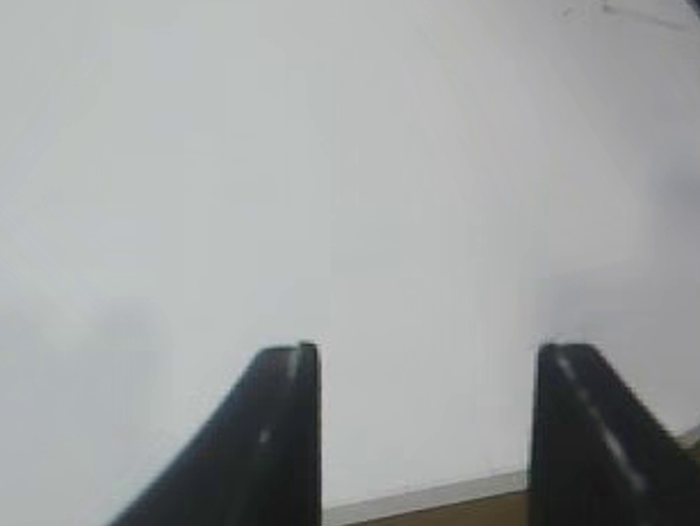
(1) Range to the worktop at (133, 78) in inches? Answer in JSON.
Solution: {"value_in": 17.1}
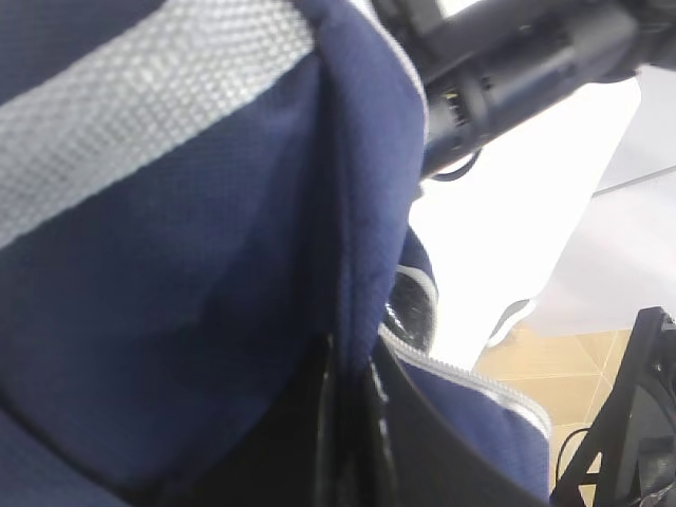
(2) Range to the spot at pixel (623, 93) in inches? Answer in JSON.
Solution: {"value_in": 25.6}
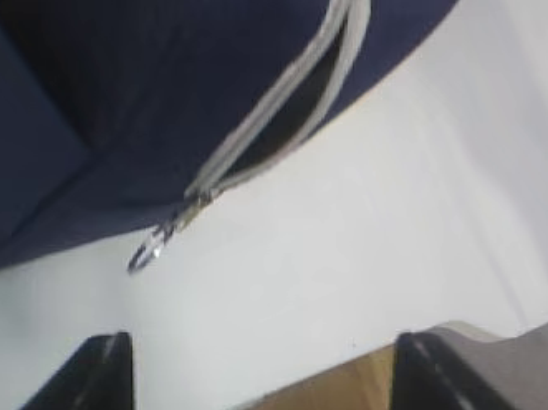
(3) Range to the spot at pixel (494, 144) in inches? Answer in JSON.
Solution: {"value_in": 22.9}
